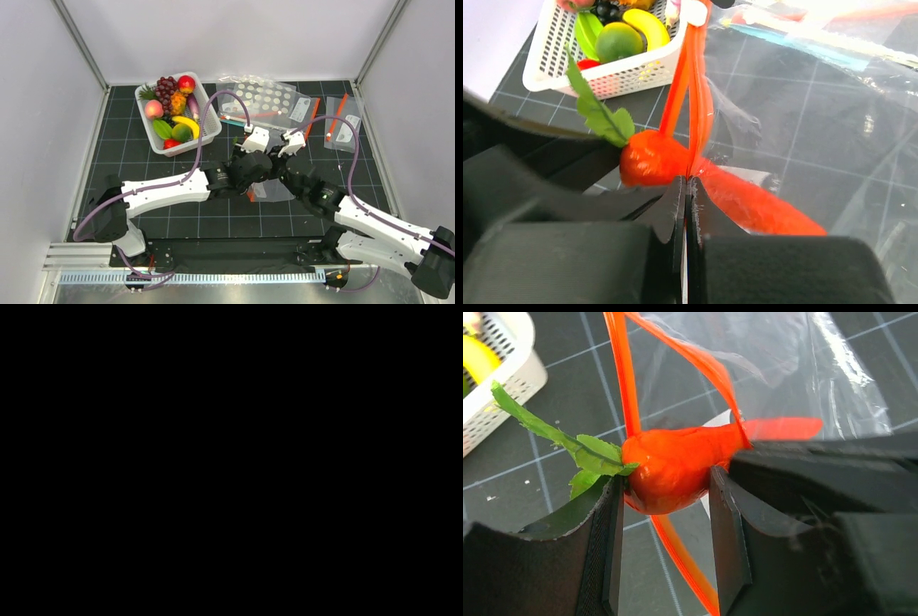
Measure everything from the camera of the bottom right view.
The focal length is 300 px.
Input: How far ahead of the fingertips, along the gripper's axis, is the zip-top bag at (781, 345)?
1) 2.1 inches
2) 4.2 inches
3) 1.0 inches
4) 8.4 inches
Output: 4
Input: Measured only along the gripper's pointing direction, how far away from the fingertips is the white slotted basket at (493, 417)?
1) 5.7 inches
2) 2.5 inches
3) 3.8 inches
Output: 1
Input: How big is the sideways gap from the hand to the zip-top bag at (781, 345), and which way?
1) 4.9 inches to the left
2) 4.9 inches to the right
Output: 2
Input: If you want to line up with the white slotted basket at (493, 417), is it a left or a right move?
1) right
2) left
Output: 2
